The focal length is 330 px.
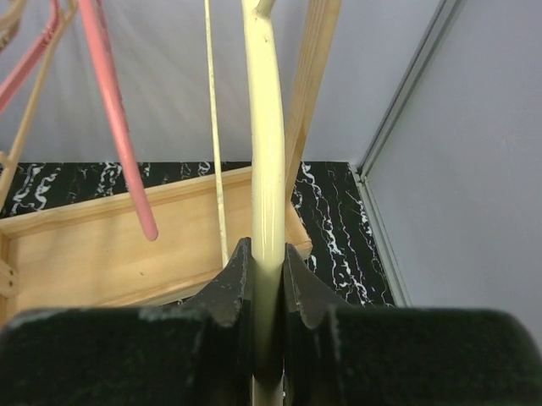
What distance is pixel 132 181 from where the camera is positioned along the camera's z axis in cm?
25.5

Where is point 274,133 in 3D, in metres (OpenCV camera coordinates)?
(0.000, -0.026, 0.120)

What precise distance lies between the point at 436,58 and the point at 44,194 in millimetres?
841

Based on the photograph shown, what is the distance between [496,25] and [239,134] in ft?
1.653

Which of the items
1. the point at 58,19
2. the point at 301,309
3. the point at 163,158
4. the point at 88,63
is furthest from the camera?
the point at 163,158

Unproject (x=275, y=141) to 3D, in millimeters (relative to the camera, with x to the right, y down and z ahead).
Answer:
(0, -23, 119)

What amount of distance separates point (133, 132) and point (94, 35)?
1.636ft

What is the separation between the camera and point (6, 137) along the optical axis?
0.689m

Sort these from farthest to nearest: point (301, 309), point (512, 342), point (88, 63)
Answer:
point (88, 63), point (301, 309), point (512, 342)

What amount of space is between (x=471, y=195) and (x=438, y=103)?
18.8 centimetres

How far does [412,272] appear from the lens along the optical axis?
69.9cm

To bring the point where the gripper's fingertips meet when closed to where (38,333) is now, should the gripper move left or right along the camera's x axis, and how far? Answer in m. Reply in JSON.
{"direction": "left", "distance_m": 0.022}

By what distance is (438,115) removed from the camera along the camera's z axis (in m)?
0.611

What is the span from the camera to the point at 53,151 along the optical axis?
0.737 m

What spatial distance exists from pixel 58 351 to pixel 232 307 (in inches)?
1.91

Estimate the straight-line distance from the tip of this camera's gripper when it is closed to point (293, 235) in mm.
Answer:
549

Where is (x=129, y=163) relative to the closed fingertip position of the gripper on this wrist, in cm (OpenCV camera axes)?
(-10.8, -5.2, 10.3)

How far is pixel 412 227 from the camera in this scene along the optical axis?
700 millimetres

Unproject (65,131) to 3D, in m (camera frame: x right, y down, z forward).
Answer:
(-0.443, -0.159, 0.696)

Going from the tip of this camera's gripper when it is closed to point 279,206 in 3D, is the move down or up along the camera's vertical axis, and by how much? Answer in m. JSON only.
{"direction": "up", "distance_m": 0.019}

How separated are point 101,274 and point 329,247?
46.0 centimetres

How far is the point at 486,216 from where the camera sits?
0.511 meters

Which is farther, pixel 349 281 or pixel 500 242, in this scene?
pixel 349 281

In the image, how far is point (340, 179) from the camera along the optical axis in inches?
33.19

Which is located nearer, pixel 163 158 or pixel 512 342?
pixel 512 342

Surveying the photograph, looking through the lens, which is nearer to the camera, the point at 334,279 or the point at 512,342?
the point at 512,342

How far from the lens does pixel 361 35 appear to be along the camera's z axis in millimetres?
598
